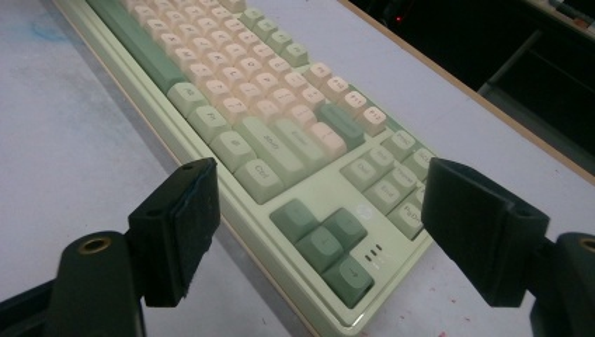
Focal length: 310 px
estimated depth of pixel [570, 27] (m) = 0.89
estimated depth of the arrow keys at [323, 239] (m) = 0.15
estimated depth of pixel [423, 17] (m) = 1.73
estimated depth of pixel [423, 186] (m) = 0.19
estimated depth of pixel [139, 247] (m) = 0.07
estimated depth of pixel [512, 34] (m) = 1.36
